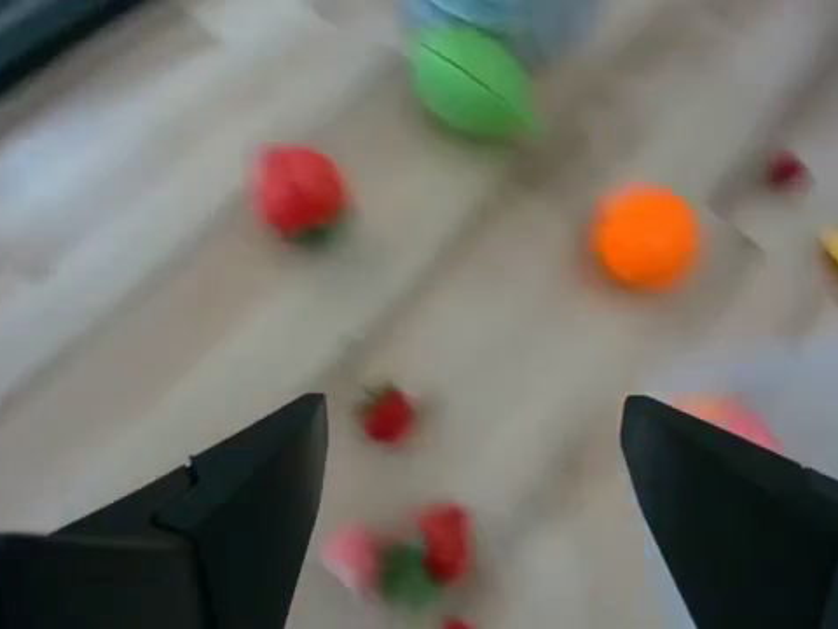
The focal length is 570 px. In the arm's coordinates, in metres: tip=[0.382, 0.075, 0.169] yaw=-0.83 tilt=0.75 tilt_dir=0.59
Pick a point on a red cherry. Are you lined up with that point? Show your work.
Red cherry: at (442, 521)
Spot straight below the gripper: (399, 497)
Offset right in the image: about 0.016 m
Offset up in the image: about -0.012 m
Image right, in the arm's axes = (cos(yaw), sin(yaw)) = (cos(-0.83), sin(-0.83)) = (0.675, -0.738)
Image up, in the arm's axes = (-sin(yaw), cos(yaw)) = (0.738, 0.675)
Move = offset right * image right + offset up * image up = 0.016 * (0.675, -0.738) + (-0.012) * (0.738, 0.675) = (0.002, -0.020) m
Target = tip + move = (0.382, 0.075) + (0.002, -0.020) = (0.384, 0.055) m
Distance to move = sqrt(0.002^2 + (-0.020)^2) = 0.02010 m
Lined up (within 0.02 m)? 0.02010 >= 0.02, so no
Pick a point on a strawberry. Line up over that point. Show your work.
Strawberry: at (388, 416)
Spot straight below the gripper: (399, 497)
Offset right in the image: about -0.006 m
Offset up in the image: about 0.033 m
Image right, in the arm's axes = (cos(yaw), sin(yaw)) = (cos(-0.83), sin(-0.83)) = (0.675, -0.738)
Image up, in the arm's axes = (-sin(yaw), cos(yaw)) = (0.738, 0.675)
Move = offset right * image right + offset up * image up = -0.006 * (0.675, -0.738) + 0.033 * (0.738, 0.675) = (0.020, 0.027) m
Target = tip + move = (0.382, 0.075) + (0.020, 0.027) = (0.402, 0.102) m
Distance to move = sqrt(0.020^2 + 0.027^2) = 0.034 m
Lined up before the move (within 0.02 m)? 0.034 >= 0.02, so no
